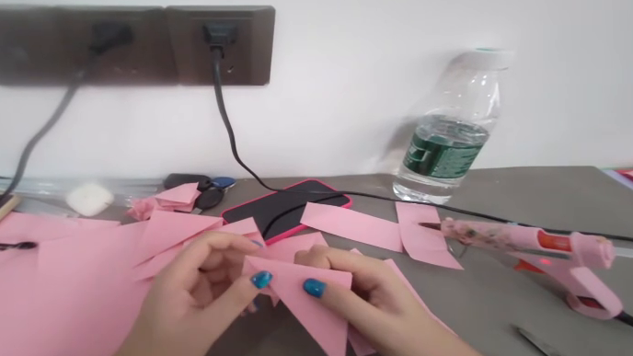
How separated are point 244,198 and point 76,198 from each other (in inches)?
7.77

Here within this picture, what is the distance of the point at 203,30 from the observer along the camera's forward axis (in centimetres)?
19.2

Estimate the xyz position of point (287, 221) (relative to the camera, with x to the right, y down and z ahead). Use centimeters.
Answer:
(-3.7, 7.1, 36.9)

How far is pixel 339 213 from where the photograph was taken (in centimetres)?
34.6

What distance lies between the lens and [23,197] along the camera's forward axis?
0.932 ft

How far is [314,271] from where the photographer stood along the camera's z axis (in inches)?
8.36

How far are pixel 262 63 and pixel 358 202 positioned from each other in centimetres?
23.4

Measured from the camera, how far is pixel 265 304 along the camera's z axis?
0.24m

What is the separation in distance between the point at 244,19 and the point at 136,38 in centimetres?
9.0

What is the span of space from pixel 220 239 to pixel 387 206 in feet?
0.73

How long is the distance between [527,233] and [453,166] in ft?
0.31

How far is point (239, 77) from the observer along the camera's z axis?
24.3 cm

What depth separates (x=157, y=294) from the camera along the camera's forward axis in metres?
0.18

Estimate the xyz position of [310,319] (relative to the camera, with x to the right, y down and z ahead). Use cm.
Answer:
(-0.6, 12.1, 20.8)

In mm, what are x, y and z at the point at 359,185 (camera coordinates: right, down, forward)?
(54, 12, 412)

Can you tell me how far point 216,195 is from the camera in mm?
345

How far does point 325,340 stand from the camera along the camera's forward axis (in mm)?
208
